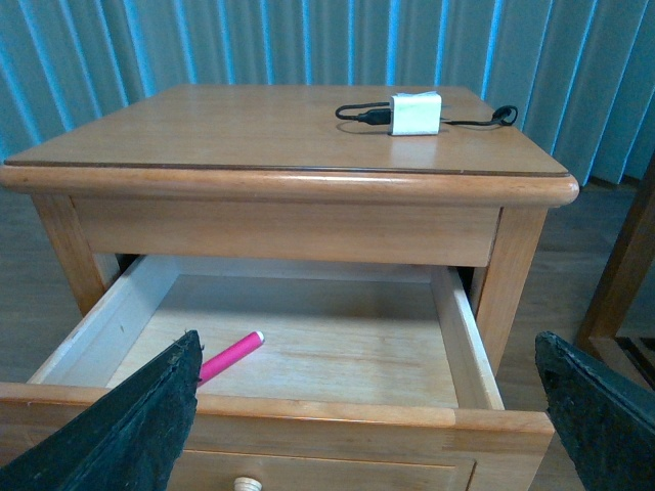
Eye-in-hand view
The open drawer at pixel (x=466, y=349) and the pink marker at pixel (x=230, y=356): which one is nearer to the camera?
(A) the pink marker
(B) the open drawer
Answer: (B) the open drawer
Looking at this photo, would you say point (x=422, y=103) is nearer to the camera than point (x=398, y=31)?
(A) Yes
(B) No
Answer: (A) Yes
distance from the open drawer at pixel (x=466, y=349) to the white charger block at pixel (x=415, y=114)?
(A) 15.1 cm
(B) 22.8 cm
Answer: (B) 22.8 cm
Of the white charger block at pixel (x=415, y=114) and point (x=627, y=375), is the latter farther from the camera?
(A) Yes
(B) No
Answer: (A) Yes
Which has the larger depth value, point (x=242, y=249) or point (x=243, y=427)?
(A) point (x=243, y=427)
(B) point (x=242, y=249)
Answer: (B) point (x=242, y=249)
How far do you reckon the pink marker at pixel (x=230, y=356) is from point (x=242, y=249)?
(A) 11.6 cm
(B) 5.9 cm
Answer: (A) 11.6 cm
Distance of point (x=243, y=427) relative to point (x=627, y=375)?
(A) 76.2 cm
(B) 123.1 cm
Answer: (A) 76.2 cm
